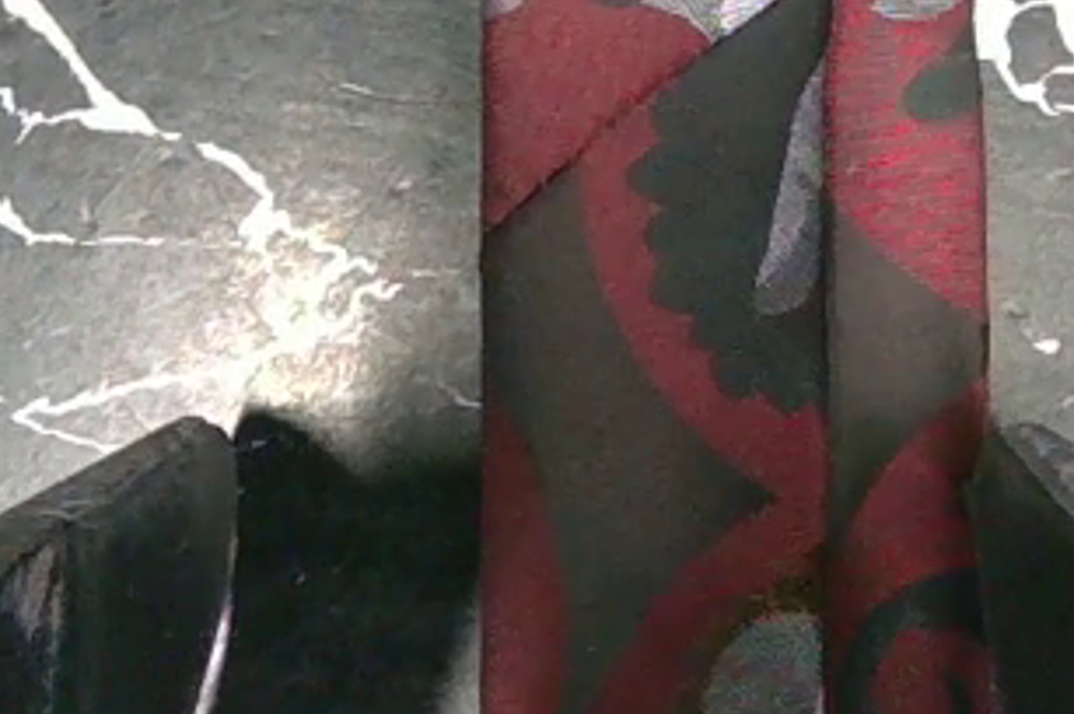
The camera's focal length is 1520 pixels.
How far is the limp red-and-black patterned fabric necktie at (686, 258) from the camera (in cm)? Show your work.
Real size ~ 4.8 cm
Edges: (488, 258), (981, 258)
Size in pixels = 981 - 488 = 493 px
Distance from the camera = focal length * real size / size in pixels = 1520 * 4.8 / 493 = 14.8 cm
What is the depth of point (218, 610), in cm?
14.6
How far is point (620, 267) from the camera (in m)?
0.15
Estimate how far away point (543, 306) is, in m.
0.15
